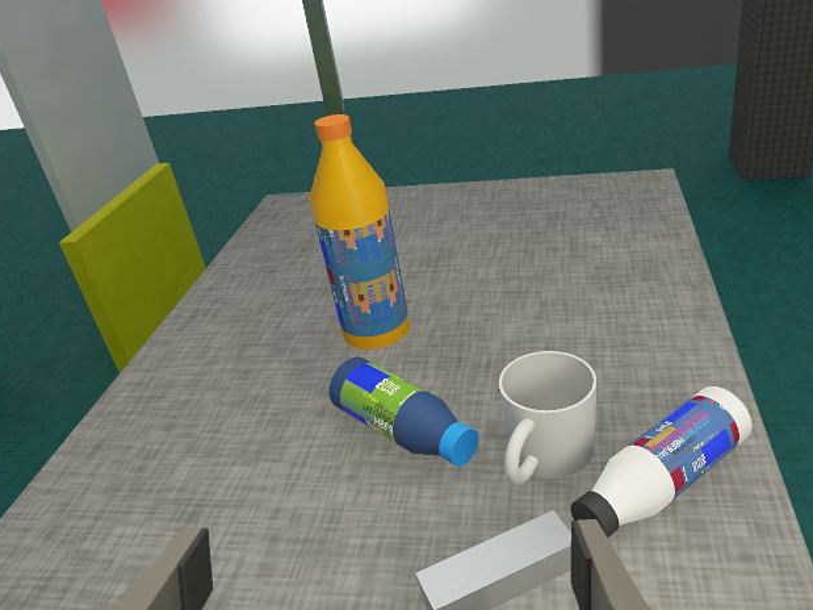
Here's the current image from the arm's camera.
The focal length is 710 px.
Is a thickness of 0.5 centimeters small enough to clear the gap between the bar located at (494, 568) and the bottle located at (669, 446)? yes
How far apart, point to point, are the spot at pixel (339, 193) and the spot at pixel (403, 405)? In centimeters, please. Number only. 19.4
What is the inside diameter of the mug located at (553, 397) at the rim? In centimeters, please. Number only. 6.6
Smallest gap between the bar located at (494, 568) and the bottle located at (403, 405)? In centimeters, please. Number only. 7.7
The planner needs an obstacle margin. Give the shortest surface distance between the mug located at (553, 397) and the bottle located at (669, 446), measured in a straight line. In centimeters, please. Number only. 2.5
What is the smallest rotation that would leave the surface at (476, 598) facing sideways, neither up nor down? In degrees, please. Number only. 1
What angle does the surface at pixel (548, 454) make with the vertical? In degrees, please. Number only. 2
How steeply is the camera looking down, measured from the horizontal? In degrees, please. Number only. 32
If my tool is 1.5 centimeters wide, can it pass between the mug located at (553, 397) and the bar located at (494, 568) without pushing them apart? yes
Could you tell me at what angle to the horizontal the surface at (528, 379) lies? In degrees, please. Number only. 88
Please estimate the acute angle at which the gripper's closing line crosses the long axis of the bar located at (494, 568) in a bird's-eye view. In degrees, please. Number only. 23
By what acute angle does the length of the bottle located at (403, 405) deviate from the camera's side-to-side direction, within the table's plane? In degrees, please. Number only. 46
